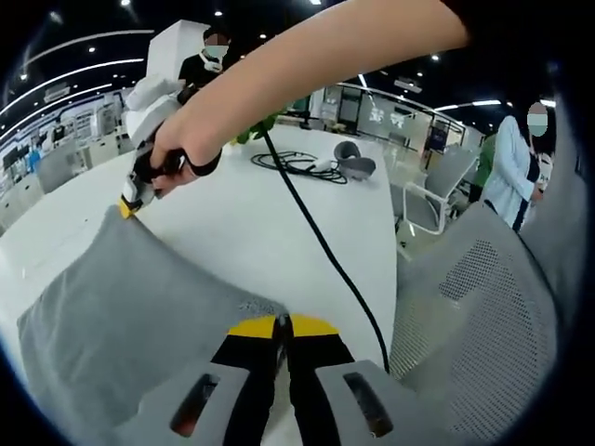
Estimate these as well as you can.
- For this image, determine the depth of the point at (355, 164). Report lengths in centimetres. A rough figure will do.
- about 57 cm
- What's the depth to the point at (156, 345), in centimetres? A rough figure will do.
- about 13 cm
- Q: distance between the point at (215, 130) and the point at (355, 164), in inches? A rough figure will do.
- about 20 in
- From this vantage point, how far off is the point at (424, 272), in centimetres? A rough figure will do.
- about 23 cm
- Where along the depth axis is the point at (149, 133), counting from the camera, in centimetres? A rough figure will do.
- about 15 cm
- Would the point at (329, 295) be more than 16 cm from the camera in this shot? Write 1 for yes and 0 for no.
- 1
